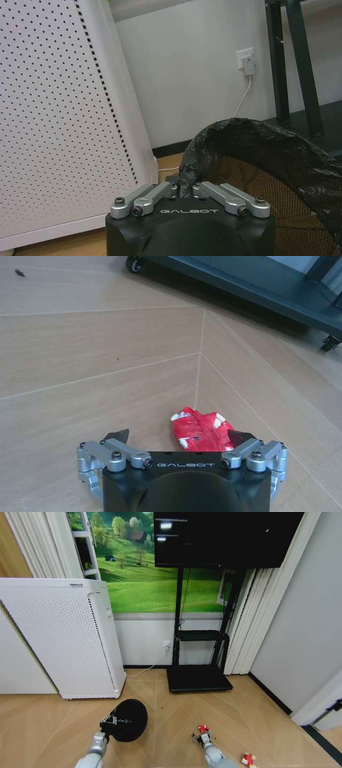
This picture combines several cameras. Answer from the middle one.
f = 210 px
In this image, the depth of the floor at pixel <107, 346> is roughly 0.31 meters.
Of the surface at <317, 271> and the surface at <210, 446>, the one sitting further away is the surface at <317, 271>.
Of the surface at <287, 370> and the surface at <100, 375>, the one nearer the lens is the surface at <100, 375>.
